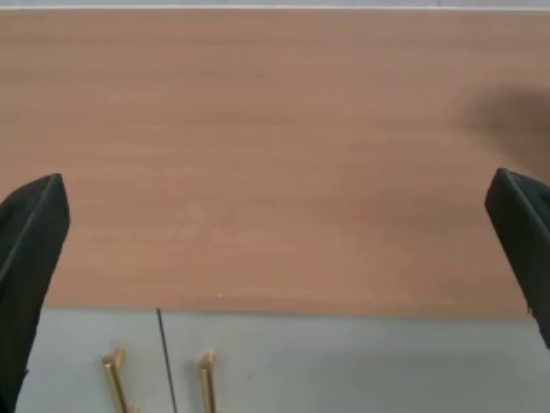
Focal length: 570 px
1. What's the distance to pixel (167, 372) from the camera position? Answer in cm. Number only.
46.8
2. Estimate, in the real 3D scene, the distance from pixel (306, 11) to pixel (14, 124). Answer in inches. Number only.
18.7
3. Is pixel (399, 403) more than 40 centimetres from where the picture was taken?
yes
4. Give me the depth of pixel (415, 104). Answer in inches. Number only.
25.1
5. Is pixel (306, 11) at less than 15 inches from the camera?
no
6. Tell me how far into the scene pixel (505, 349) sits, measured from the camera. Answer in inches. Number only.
18.1
